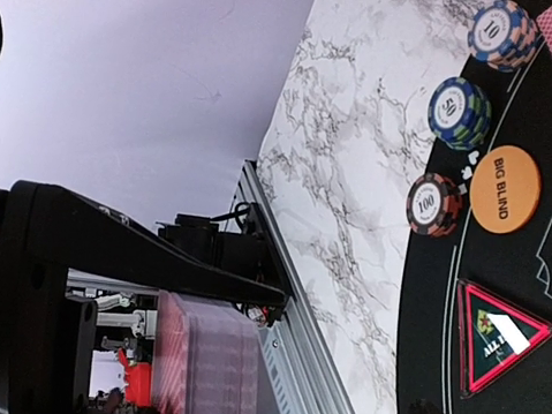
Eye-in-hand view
* **far object the spot at x=17, y=251 vs the spot at x=341, y=245:** spot at x=341, y=245
* **far object the spot at x=237, y=405 vs the spot at x=346, y=249:** spot at x=346, y=249
* **far object the spot at x=288, y=284 vs the spot at x=446, y=73:** spot at x=288, y=284
